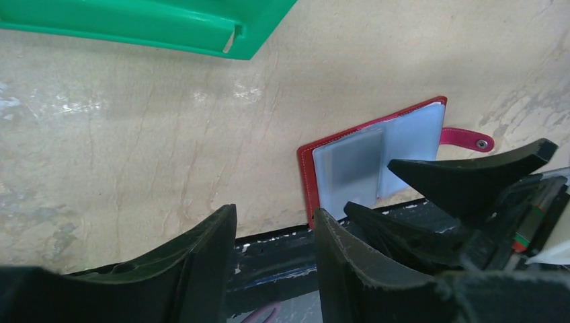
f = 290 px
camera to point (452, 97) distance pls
0.288 meters
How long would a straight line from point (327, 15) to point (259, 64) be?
0.057 meters
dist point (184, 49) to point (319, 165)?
0.147 meters
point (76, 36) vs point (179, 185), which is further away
Point (179, 185)
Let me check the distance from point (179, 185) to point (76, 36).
0.118 meters
